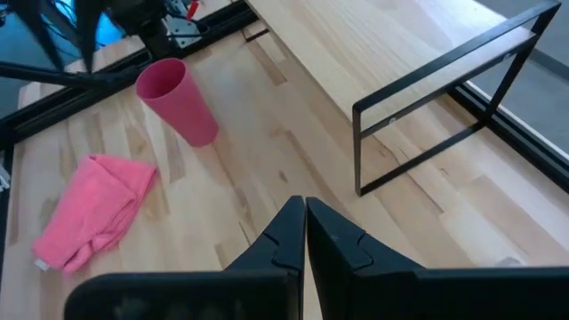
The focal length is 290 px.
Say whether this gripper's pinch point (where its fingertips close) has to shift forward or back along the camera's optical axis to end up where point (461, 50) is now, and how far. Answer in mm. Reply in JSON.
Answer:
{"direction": "forward", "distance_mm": 135}

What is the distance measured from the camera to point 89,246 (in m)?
0.41

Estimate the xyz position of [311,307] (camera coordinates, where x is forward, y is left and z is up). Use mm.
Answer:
(333, -33, -170)

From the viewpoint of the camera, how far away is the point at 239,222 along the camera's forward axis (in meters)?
0.41

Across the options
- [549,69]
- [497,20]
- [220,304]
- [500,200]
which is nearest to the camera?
[220,304]

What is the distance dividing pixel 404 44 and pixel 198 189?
33.8 cm

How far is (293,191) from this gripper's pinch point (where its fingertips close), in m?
0.30

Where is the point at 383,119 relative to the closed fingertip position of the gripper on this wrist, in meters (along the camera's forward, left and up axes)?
(0.155, -0.081, 0.055)

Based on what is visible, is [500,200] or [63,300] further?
[63,300]

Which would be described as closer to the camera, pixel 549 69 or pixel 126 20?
pixel 126 20

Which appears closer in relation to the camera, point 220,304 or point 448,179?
point 220,304

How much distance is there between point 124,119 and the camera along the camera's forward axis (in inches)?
21.94

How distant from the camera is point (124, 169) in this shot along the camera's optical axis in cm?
48.0

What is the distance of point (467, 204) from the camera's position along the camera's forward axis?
0.35 m

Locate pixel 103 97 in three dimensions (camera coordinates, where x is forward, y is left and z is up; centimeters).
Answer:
(59.9, 37.4, 13.1)

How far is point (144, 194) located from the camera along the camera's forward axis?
46.0 centimetres

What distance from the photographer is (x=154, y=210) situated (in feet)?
1.45

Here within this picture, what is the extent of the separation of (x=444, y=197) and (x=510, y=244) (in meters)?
0.08

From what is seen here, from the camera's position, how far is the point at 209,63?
1.929 ft

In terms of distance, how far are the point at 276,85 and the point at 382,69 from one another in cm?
25.8

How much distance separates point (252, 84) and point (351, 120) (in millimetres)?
306

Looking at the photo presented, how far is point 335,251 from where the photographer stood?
0.07 meters

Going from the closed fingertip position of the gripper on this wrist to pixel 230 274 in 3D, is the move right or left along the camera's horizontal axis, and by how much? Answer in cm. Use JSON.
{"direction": "left", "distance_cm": 1.7}

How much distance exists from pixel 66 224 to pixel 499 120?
0.63m

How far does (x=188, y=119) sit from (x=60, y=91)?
1.297 ft

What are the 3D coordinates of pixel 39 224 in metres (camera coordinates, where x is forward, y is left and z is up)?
(0.474, 0.403, -0.107)

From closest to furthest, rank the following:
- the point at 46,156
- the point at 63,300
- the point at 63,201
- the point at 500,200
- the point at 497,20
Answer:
1. the point at 497,20
2. the point at 500,200
3. the point at 63,300
4. the point at 63,201
5. the point at 46,156
